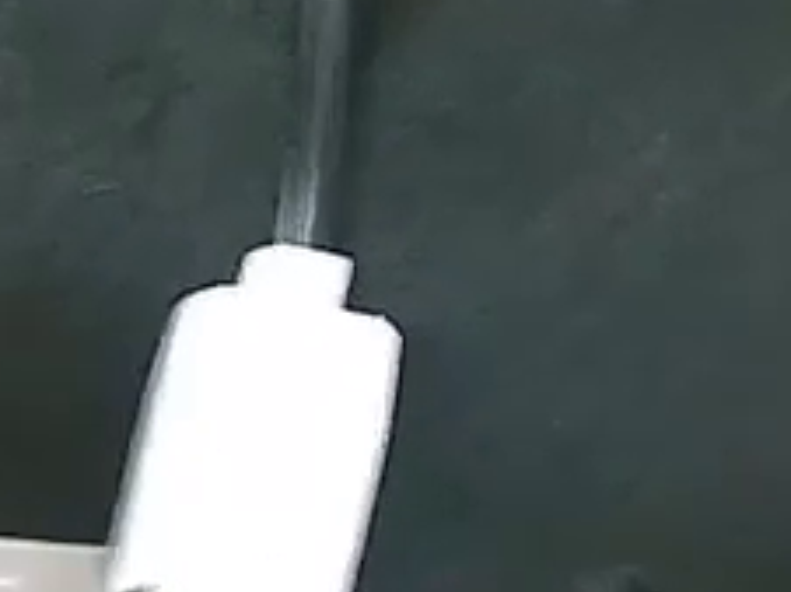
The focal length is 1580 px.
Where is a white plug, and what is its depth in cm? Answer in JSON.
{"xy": [246, 502], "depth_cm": 21.7}
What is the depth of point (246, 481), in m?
0.217
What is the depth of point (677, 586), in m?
0.247
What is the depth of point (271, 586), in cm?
21.7
